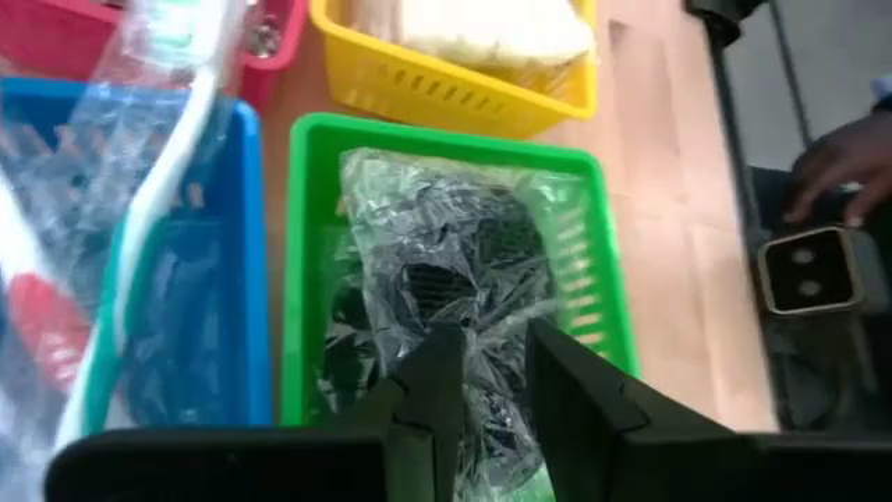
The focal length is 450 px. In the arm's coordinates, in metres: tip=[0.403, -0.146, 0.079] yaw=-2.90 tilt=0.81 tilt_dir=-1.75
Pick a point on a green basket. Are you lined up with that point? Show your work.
Green basket: pixel (453, 300)
Spot straight below the gripper: (396, 372)
Error right in the picture ≈ 0.006 m
Error up in the picture ≈ 0.019 m
Picture right, in the arm's axes = (cos(yaw), sin(yaw)) = (cos(-2.90), sin(-2.90)) = (-0.971, -0.239)
Picture up, in the arm's axes = (-sin(yaw), cos(yaw)) = (0.239, -0.971)
Move = error right * picture right + error up * picture up = 0.006 * (-0.971, -0.239) + 0.019 * (0.239, -0.971) = (-0.001, -0.020) m
Target = tip + move = (0.403, -0.146) + (-0.001, -0.020) = (0.402, -0.166) m
Distance to move = sqrt((-0.001)^2 + (-0.020)^2) = 0.02002 m
Lined up (within 0.02 m)? 0.02002 >= 0.02, so no
